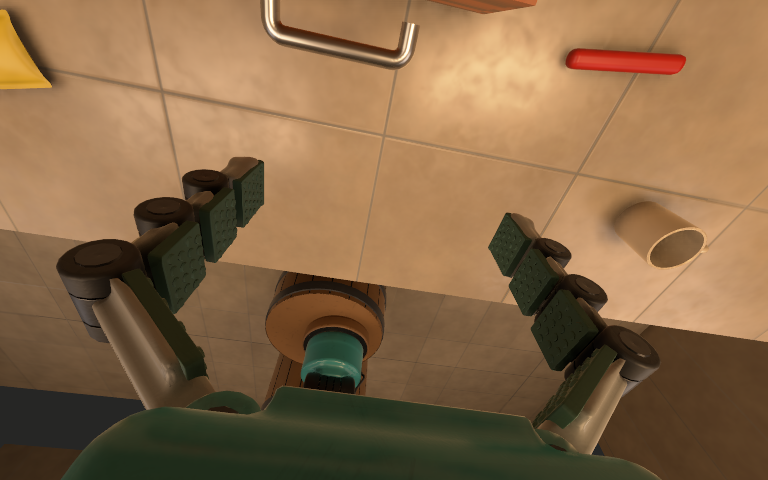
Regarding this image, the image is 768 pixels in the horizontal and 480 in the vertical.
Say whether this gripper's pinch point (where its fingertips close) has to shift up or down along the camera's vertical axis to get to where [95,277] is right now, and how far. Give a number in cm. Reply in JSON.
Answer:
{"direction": "down", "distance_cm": 2.4}

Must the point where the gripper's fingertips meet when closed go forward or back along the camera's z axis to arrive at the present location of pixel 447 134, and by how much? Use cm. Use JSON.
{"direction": "forward", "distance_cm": 28.1}

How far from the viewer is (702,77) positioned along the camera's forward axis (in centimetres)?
38.7

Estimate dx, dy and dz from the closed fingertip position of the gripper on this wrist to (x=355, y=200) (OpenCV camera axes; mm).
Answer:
(-47, -48, 342)

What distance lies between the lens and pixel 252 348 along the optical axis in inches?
85.76

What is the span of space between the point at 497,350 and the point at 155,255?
2396 mm

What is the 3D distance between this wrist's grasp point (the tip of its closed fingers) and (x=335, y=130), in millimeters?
320

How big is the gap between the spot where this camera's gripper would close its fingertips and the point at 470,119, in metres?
0.331

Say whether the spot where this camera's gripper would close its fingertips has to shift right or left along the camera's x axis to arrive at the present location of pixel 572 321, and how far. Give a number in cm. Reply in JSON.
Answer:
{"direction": "right", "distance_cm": 6.0}

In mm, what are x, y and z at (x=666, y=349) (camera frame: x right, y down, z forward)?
(1746, 677, 1872)

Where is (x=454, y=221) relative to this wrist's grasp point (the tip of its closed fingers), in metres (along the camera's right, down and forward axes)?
(0.118, -0.015, 0.363)

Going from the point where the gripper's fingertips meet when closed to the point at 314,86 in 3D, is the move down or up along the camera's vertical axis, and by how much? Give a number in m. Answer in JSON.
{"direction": "up", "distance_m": 0.185}

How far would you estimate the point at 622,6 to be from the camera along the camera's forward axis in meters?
0.347

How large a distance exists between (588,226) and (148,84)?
0.691 m

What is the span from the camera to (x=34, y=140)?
1.444 feet

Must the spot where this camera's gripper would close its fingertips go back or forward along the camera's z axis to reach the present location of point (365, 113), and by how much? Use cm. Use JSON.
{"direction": "forward", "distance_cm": 26.6}

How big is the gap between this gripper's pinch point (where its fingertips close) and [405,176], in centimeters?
33.0

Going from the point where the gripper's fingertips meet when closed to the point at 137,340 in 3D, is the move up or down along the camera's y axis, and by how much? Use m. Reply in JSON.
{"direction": "down", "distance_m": 0.037}

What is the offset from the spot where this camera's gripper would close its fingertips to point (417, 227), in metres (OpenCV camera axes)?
(0.057, -0.005, 0.370)

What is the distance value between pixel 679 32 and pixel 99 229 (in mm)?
893
